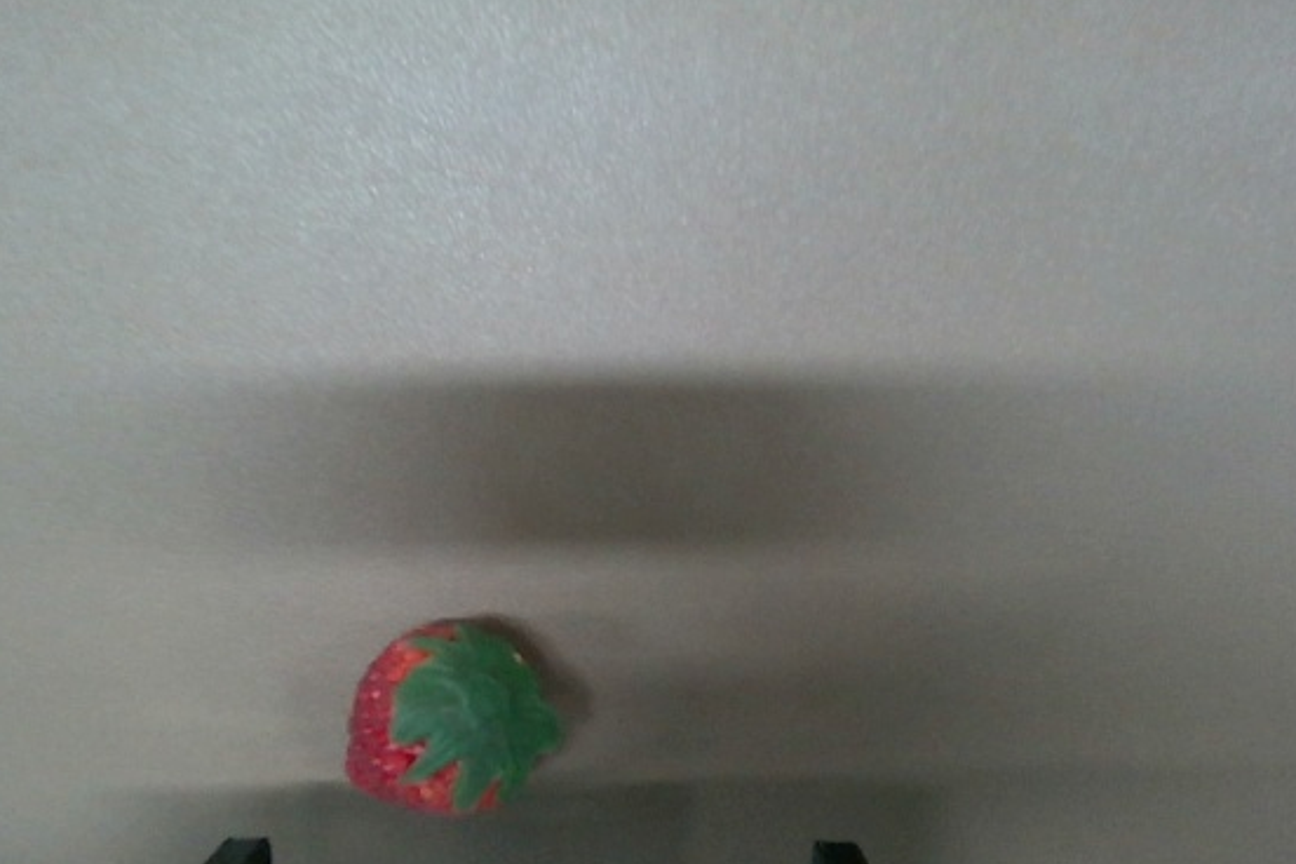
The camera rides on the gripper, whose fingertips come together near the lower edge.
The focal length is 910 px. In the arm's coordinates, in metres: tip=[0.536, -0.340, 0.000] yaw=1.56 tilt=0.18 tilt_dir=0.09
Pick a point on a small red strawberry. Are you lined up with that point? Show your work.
Small red strawberry: pixel (449, 719)
Going straight down, the gripper lands at: (545, 840)
Gap right in the picture ≈ -0.013 m
Gap up in the picture ≈ 0.035 m
Picture right, in the arm's axes = (cos(yaw), sin(yaw)) = (cos(1.56), sin(1.56)) = (0.011, 1.000)
Picture up, in the arm's axes = (-sin(yaw), cos(yaw)) = (-1.000, 0.011)
Move = gap right × picture right + gap up × picture up = -0.013 × (0.011, 1.000) + 0.035 × (-1.000, 0.011) = (-0.035, -0.013) m
New position = tip + move = (0.536, -0.340) + (-0.035, -0.013) = (0.501, -0.353) m
Distance to move = √((-0.035)² + (-0.013)²) = 0.037 m
Lined up (within 0.02 m)? 0.037 ≥ 0.02, so no
